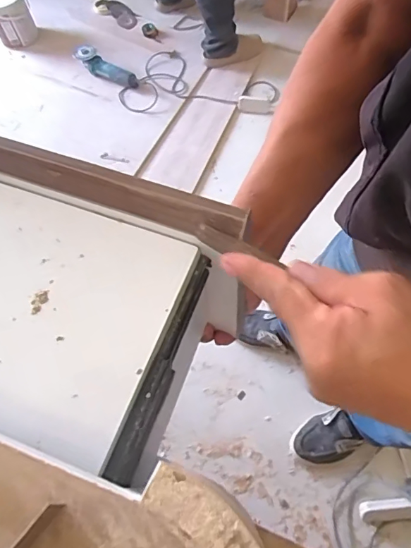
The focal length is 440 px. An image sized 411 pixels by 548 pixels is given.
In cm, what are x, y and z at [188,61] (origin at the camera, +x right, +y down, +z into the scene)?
(-7.3, -89.6, 173.2)

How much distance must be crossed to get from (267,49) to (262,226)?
168.4 cm

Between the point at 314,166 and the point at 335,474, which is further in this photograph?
the point at 335,474

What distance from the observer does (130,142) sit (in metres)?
1.606

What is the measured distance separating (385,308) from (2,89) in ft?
6.429

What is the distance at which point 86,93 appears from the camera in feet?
5.529

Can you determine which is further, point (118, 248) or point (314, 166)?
point (314, 166)

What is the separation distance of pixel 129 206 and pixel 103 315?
73 millimetres

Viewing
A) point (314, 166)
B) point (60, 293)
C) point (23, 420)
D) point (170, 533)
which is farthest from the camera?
point (314, 166)

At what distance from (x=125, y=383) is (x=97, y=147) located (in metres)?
1.463

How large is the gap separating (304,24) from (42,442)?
2.079 meters

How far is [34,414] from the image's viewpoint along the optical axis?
27.3 cm

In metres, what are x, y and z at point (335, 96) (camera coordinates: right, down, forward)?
(0.105, -0.145, 0.333)

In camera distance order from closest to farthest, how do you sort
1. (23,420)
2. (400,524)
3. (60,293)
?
(23,420), (60,293), (400,524)

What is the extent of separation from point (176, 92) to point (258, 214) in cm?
146.1

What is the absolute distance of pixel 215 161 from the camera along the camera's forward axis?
1542mm

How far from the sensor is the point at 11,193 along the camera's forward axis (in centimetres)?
33.6

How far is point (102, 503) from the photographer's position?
0.739ft

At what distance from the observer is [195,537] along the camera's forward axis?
0.217 m

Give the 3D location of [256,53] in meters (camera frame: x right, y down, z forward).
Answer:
(0.218, -0.953, 1.758)

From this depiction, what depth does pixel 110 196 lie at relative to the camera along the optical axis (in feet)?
0.997

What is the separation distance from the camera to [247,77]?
166.4 cm

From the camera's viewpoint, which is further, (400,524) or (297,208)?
(400,524)
